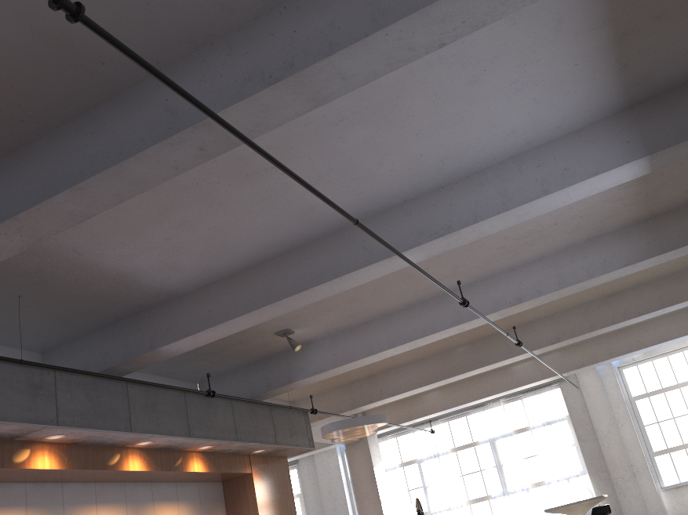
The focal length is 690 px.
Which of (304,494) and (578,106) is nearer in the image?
(578,106)

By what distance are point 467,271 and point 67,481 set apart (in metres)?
5.38

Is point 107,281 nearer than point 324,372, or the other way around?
point 107,281

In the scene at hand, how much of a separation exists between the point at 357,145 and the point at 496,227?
1711mm

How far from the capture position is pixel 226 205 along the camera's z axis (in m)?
6.22

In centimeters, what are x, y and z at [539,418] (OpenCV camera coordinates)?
(477, 392, 1656)

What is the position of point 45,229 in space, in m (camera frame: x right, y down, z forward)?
(-2.10, -0.19, 5.03)

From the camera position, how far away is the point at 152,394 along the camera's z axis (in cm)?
832

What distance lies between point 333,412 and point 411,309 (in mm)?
4111

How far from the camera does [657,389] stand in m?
15.8

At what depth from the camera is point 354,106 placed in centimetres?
528

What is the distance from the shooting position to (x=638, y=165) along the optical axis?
19.7ft

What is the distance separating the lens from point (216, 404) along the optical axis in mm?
9353

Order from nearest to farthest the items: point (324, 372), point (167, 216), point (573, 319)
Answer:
point (167, 216), point (324, 372), point (573, 319)

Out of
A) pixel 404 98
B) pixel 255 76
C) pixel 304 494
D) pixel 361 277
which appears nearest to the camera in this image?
pixel 255 76

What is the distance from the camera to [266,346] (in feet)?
32.7

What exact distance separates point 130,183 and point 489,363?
333 inches

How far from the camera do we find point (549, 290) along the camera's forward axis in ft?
29.0

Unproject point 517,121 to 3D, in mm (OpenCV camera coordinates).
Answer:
(1478, -1164, 5898)

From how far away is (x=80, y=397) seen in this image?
24.0 ft

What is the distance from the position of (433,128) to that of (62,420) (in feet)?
15.1

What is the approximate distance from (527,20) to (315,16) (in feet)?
5.23

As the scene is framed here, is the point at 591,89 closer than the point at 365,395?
Yes
